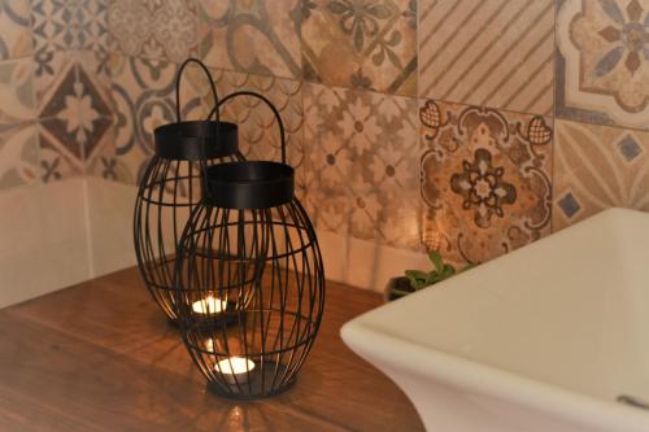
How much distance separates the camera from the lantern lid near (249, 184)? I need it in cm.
The lantern lid near (249, 184) sits about 162.7 centimetres away.
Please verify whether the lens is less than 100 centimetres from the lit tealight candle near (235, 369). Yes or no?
no
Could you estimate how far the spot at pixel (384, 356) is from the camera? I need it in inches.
Maybe 53.0 inches.
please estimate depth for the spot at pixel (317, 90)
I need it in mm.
About 1936 millimetres.
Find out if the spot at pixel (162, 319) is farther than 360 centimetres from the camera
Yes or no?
no
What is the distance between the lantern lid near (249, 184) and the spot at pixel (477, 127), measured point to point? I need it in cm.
Best guess: 30.4 centimetres.
